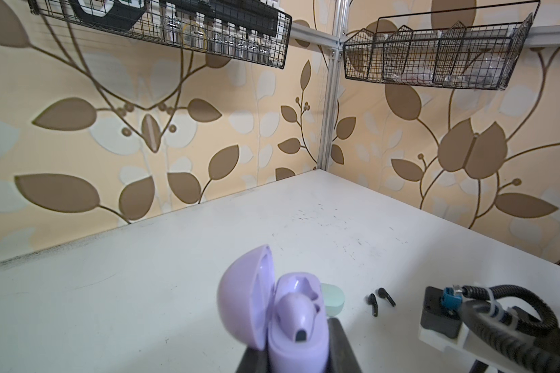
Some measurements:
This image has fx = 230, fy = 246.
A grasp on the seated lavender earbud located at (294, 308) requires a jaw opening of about 1.2 cm.
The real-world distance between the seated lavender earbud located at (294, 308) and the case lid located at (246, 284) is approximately 1.8 cm.
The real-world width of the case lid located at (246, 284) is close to 1.9 cm.
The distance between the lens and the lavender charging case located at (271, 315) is 7.7 cm.
